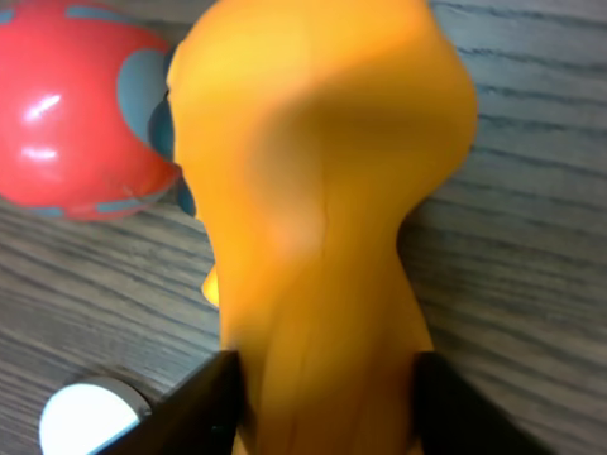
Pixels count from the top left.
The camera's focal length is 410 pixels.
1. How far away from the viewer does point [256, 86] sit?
7.2 centimeters
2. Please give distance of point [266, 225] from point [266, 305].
1.5 centimeters
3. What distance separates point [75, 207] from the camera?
10.8 centimeters
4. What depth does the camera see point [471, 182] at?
12.6 centimeters
